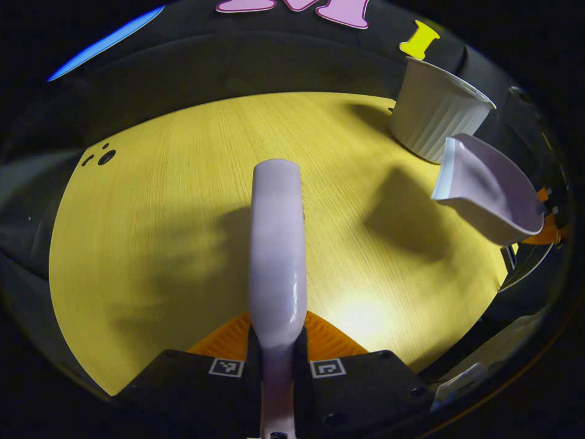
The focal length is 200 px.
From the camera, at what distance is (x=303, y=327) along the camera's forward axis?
107 millimetres

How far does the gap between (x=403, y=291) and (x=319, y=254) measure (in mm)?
113

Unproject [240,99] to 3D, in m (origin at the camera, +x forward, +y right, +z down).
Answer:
(0.371, -0.116, -0.329)

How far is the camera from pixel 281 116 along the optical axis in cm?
33.1

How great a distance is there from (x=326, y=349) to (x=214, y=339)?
0.064 m

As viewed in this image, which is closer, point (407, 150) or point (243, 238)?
point (243, 238)

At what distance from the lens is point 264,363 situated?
8.9 cm

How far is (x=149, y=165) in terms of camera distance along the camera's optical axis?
24.2 centimetres

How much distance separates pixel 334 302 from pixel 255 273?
0.103 metres

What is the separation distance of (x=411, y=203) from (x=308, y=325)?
238mm

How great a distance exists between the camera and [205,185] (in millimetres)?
231

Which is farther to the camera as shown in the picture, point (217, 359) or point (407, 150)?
point (407, 150)

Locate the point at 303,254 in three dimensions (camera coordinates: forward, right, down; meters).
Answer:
(0.125, 0.008, 0.026)

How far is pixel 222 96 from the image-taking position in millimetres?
359

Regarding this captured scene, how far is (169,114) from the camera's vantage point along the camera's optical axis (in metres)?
0.328

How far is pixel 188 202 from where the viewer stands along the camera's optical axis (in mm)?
215

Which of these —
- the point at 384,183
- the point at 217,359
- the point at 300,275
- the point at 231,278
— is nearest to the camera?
the point at 217,359

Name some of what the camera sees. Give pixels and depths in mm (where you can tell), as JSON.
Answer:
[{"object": "yellow desktop", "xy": [159, 213], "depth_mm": 203}, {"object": "dustpan", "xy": [489, 189]}, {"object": "pale lilac broom", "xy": [278, 244], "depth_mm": 120}, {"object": "bin", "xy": [434, 116]}]
